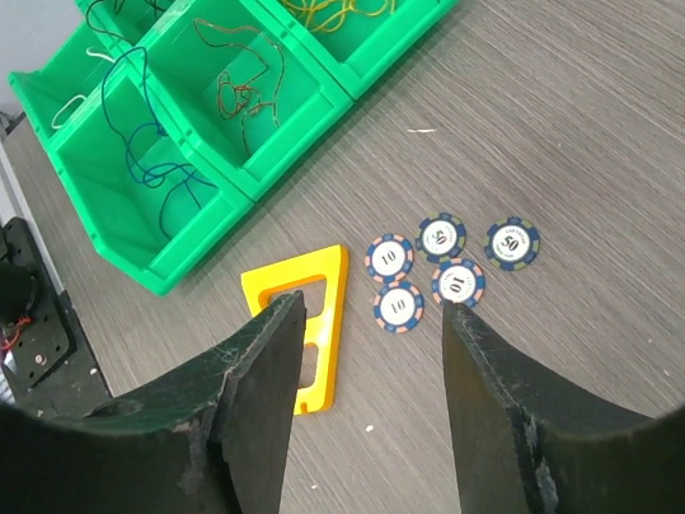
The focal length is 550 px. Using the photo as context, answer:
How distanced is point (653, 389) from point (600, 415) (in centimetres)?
31.4

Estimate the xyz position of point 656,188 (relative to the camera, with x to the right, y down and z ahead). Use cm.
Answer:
(21.6, -4.7, 36.2)

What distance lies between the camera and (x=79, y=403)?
0.55 meters

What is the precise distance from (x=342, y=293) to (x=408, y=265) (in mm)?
58

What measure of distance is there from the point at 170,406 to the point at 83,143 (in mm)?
532

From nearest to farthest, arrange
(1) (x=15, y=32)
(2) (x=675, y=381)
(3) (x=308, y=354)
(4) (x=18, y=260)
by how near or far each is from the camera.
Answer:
(2) (x=675, y=381) < (3) (x=308, y=354) < (4) (x=18, y=260) < (1) (x=15, y=32)

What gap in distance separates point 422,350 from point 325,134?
0.708 ft

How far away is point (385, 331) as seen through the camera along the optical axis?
42.6cm

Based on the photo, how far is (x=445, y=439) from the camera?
38.5 centimetres

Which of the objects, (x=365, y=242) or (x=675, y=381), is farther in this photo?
(x=365, y=242)

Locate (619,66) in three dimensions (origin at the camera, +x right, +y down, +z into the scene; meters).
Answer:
(0.208, -0.143, 0.394)

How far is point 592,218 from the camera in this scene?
376 mm

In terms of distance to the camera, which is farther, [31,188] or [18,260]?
[31,188]

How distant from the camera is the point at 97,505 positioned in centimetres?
5.0

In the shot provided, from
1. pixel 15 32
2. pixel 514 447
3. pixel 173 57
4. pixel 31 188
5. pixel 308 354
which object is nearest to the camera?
pixel 514 447

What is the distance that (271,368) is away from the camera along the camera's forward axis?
0.349 feet

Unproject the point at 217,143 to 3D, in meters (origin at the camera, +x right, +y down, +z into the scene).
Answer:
(-0.108, -0.100, 0.489)

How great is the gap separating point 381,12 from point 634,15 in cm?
21.6

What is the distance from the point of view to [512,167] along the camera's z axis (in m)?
0.41

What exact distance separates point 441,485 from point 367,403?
0.258 ft

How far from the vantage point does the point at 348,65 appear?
1.476 feet

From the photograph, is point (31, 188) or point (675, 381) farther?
point (31, 188)

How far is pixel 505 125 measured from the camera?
0.42m
